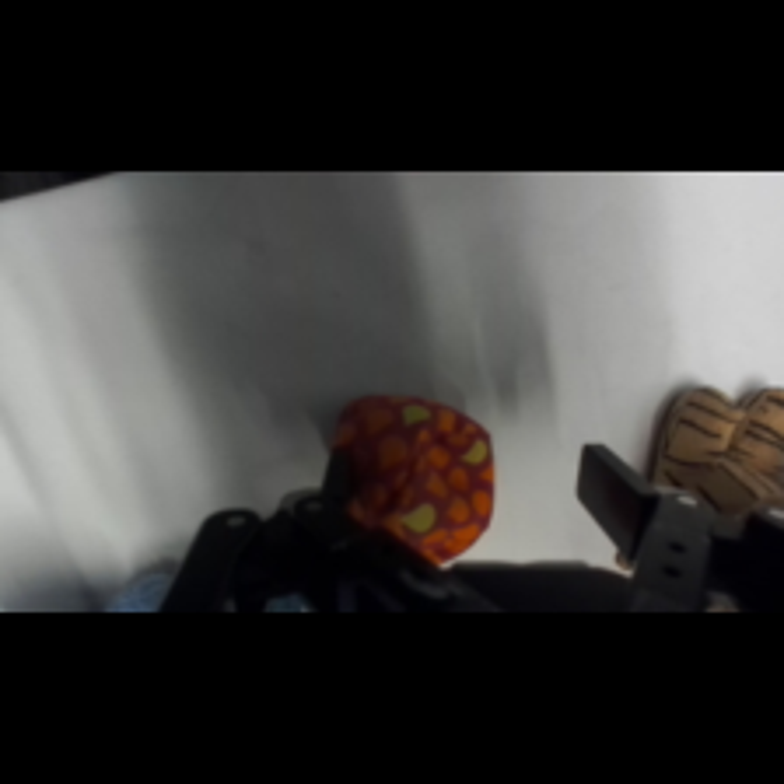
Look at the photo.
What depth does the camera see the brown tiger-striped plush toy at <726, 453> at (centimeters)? about 21.4 centimeters
